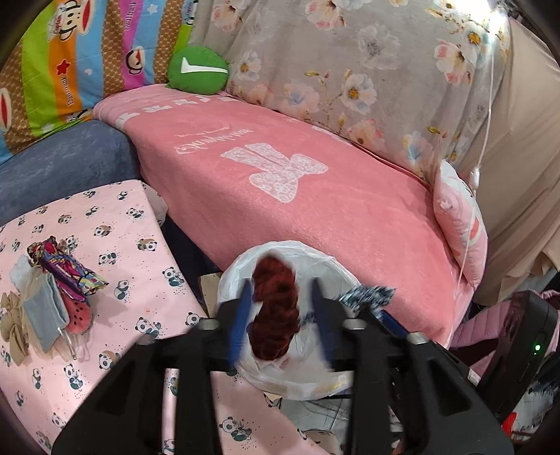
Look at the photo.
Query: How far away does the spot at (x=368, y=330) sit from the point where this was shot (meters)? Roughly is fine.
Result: 0.07 m
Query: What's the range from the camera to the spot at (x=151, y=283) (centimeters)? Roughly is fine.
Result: 27 cm
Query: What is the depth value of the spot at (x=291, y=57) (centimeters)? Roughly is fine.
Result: 77 cm
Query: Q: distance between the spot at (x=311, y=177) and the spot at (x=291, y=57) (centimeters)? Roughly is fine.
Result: 69 cm
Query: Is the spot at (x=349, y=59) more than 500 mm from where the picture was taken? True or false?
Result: true
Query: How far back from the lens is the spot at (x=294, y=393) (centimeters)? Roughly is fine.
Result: 20 cm
